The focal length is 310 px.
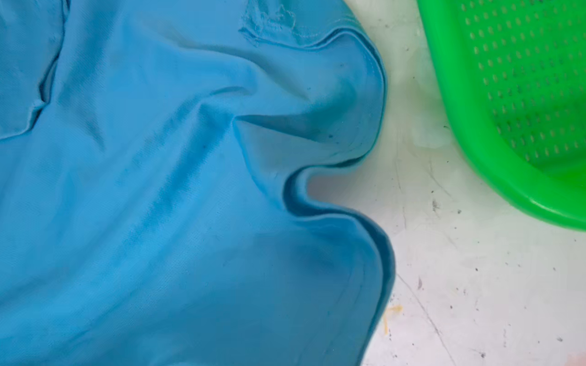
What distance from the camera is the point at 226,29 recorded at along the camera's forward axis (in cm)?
27.4

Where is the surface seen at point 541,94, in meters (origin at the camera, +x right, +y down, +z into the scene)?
(0.179, -0.059, 0.209)

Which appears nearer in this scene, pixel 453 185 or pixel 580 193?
pixel 580 193

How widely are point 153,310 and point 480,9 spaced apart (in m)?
0.329

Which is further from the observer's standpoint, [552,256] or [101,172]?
[101,172]

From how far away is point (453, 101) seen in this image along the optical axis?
0.133 m

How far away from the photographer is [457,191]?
0.213m

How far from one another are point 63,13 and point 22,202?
16.1 centimetres

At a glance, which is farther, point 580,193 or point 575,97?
point 575,97

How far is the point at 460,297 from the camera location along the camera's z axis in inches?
7.83

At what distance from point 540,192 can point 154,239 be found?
25.2 centimetres

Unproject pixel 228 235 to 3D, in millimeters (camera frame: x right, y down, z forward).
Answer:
(-47, 38, 234)

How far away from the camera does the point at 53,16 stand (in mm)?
316

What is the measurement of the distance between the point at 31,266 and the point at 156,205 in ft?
0.402

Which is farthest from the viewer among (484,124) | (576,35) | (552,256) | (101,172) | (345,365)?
(101,172)

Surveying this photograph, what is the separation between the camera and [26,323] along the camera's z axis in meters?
0.261

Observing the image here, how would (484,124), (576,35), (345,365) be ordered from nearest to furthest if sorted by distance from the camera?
1. (345,365)
2. (484,124)
3. (576,35)

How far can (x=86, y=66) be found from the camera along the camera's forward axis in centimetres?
30.1

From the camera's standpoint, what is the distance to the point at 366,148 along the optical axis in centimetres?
22.8

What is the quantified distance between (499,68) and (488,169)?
138 millimetres

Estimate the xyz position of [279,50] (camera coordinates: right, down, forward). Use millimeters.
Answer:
(-9, -97, 259)

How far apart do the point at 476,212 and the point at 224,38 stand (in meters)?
0.237

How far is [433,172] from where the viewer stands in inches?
8.65
